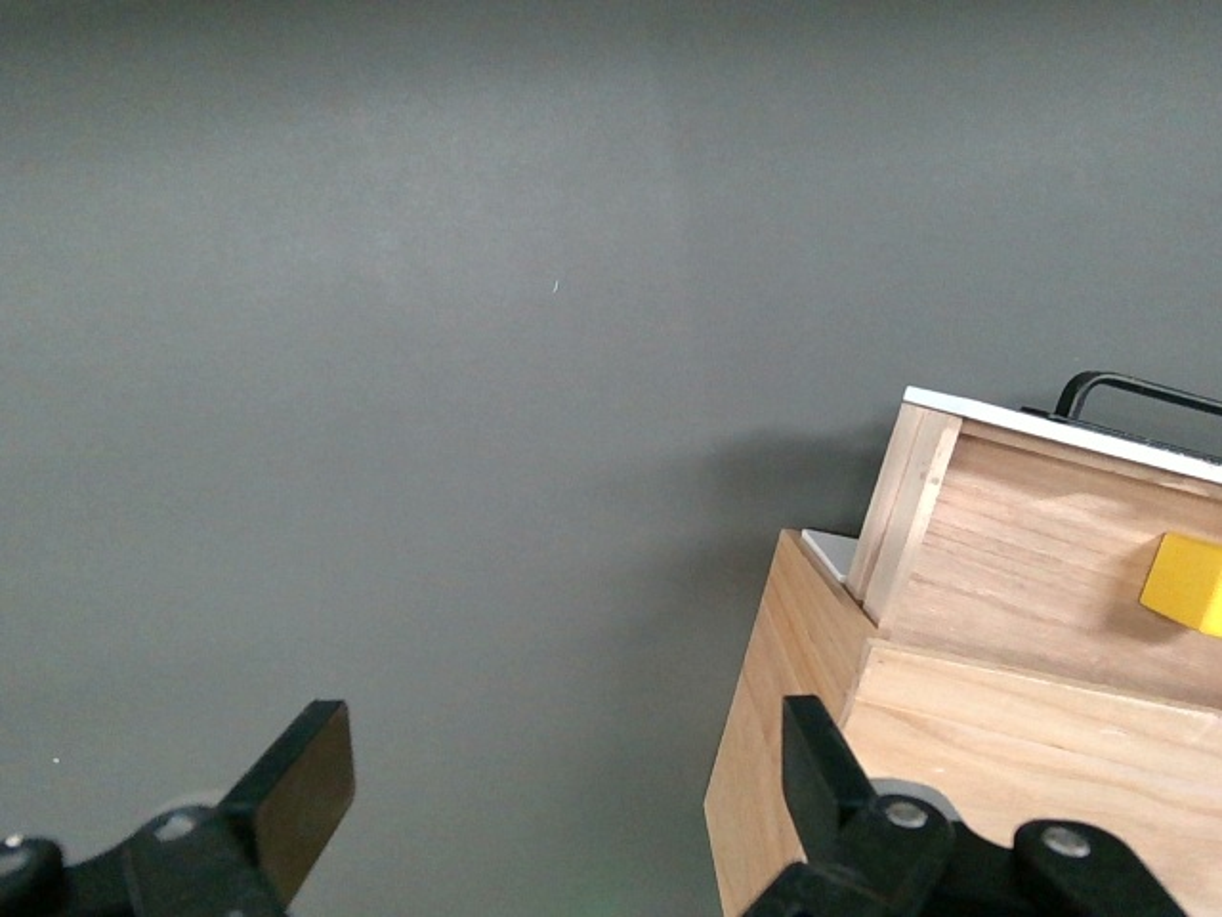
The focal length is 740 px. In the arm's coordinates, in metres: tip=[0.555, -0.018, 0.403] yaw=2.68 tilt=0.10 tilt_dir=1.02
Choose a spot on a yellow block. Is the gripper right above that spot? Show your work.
Yellow block: pixel (1180, 591)
Going straight down, the gripper lands at: (607, 447)
Gap right in the image ~ 0.341 m
Gap up in the image ~ -0.070 m
Image right, in the arm's axes = (cos(yaw), sin(yaw)) = (cos(2.68), sin(2.68)) = (-0.895, 0.445)
Image up, in the arm's axes = (-sin(yaw), cos(yaw)) = (-0.445, -0.895)
Move = gap right * image right + gap up * image up = 0.341 * (-0.895, 0.445) + (-0.070) * (-0.445, -0.895) = (-0.274, 0.214) m
Target = tip + move = (0.555, -0.018) + (-0.274, 0.214) = (0.281, 0.196) m
Length of the move = sqrt((-0.274)**2 + 0.214**2) = 0.348 m
Lined up (within 0.02 m)? 0.348 >= 0.02, so no
